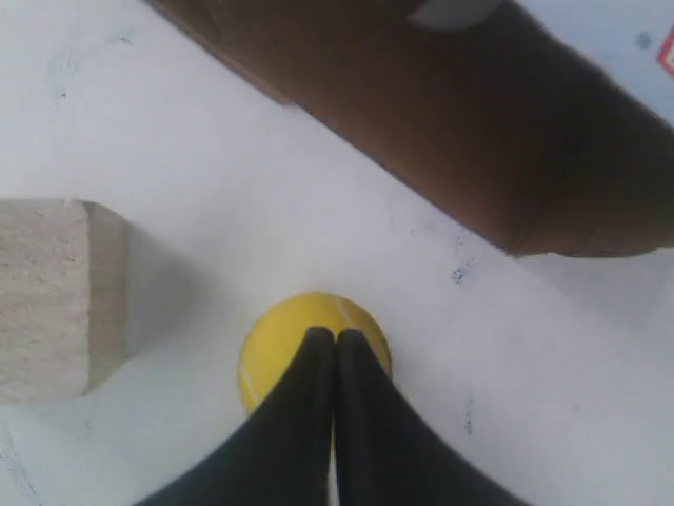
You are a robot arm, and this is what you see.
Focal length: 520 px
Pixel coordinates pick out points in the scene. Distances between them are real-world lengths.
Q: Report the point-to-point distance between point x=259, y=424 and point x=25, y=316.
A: About 11.0 cm apart.
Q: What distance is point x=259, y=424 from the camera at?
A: It's roughly 7.7 cm from the lens.
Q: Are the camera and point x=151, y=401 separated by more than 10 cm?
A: yes
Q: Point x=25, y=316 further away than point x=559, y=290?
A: no
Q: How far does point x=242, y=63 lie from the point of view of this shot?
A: Around 22.6 cm.
